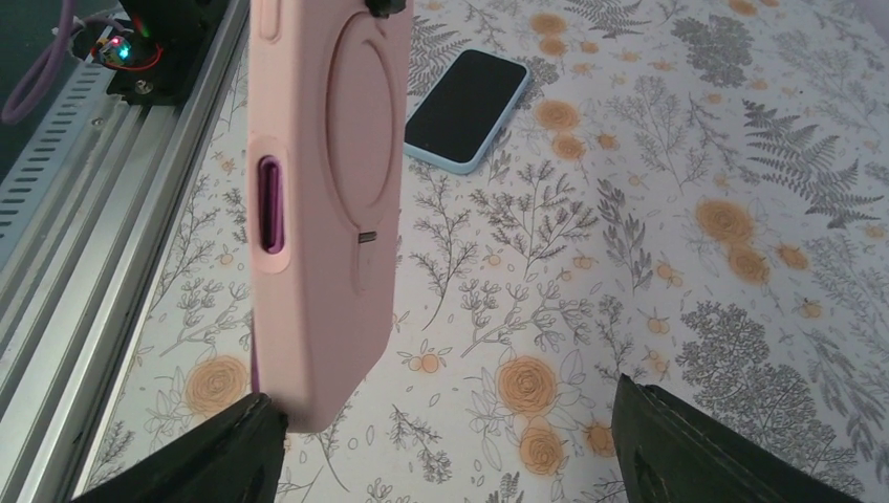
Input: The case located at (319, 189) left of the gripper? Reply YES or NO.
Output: YES.
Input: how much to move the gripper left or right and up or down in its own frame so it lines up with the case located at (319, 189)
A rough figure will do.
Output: Move 3 cm to the left and 4 cm up.
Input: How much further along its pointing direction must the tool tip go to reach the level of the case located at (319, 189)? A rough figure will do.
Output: Looks like 2 cm.
